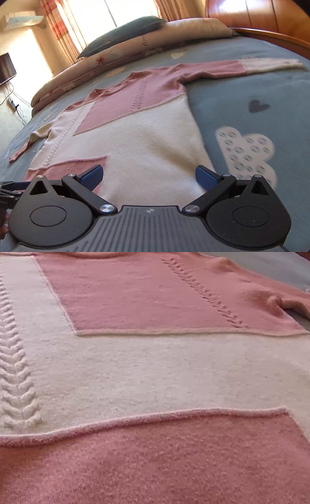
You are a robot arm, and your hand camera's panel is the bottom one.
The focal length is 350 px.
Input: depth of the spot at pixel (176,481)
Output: roughly 17.3 cm
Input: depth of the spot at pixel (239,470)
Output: roughly 19.1 cm
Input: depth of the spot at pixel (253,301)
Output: roughly 42.6 cm
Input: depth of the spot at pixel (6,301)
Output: roughly 27.6 cm
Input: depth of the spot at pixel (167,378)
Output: roughly 24.1 cm
